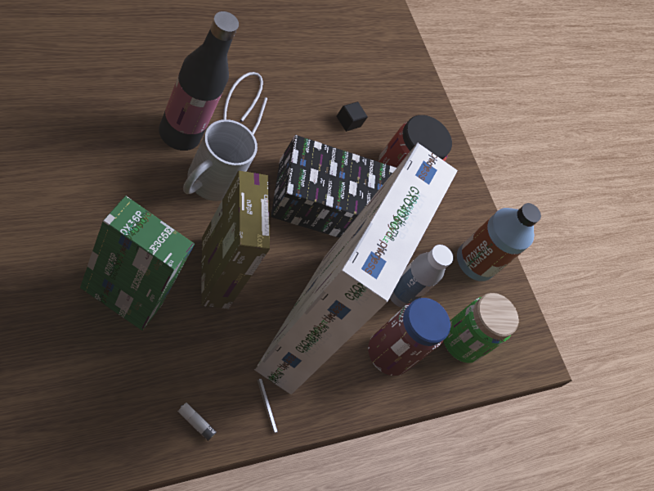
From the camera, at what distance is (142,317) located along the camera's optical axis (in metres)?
1.034

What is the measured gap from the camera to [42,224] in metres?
1.075

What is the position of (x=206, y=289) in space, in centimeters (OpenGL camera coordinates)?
(-15.0, -5.4, -109.0)

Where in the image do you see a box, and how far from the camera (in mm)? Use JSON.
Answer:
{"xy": [235, 240], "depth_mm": 988}

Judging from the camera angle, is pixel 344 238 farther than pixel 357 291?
Yes

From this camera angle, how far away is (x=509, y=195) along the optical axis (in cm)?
249.6

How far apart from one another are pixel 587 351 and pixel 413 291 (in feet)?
4.287

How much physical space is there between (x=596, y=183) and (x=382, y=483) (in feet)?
4.047

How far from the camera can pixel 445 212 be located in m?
1.334

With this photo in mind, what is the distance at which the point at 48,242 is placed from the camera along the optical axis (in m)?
1.067

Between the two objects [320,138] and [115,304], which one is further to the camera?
[320,138]

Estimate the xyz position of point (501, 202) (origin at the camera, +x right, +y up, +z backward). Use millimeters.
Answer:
(493, 121, -2471)

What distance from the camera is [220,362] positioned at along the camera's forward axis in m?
1.079

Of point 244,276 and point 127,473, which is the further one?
point 244,276

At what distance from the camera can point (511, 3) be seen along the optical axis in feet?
9.588

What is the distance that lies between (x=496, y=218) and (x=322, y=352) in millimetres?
369

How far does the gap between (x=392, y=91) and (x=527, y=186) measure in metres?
1.225

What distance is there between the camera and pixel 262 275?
3.806ft
